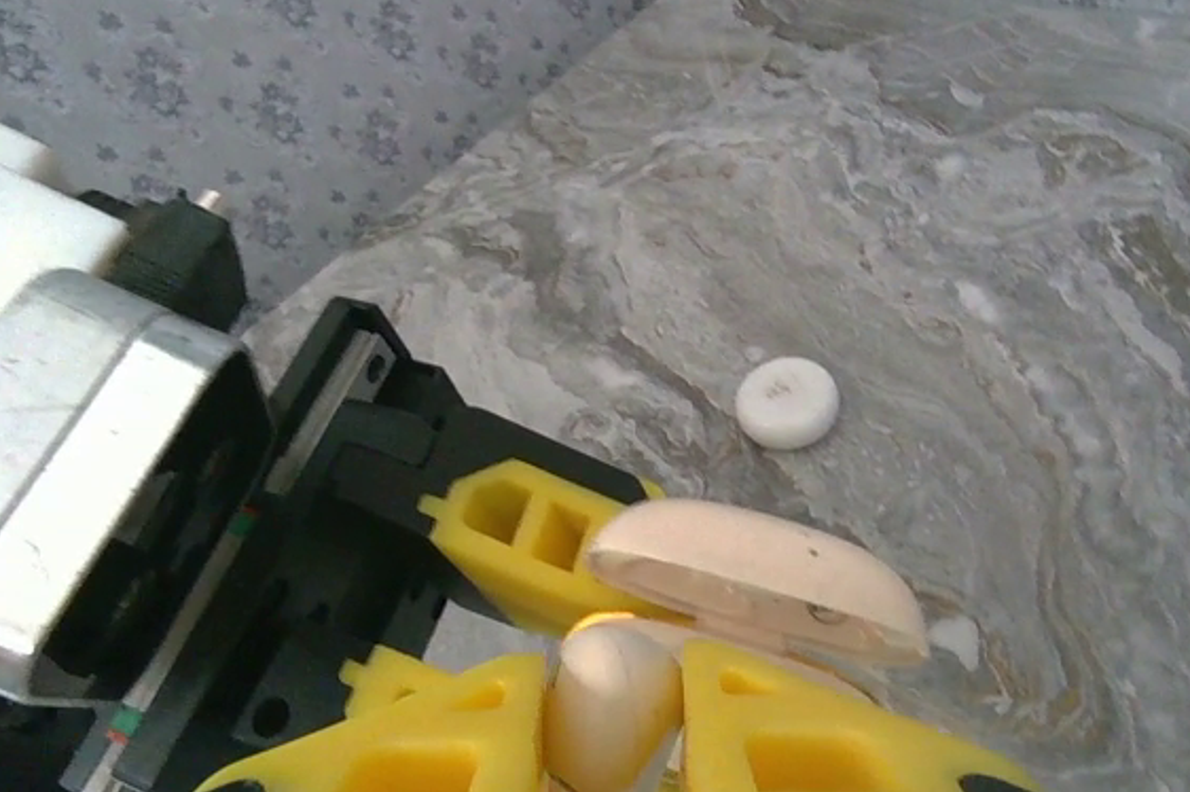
> What width must the gripper clear to close on the small white disc?
~4.9 centimetres
